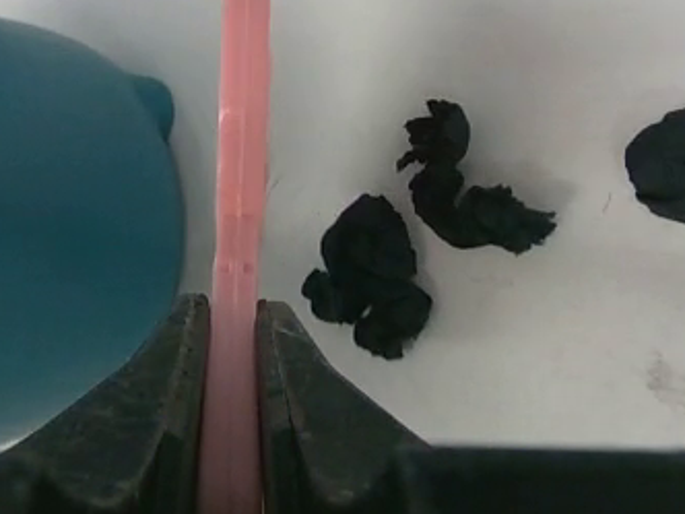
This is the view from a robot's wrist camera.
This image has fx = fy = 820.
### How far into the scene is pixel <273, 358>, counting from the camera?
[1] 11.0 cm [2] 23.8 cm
1

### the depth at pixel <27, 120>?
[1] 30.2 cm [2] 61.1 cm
1

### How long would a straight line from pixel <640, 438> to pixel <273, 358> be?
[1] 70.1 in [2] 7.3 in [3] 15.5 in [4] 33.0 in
2

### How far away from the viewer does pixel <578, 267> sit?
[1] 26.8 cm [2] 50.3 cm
1

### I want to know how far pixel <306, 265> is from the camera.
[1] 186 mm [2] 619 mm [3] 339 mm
3

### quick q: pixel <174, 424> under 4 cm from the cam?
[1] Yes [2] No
2

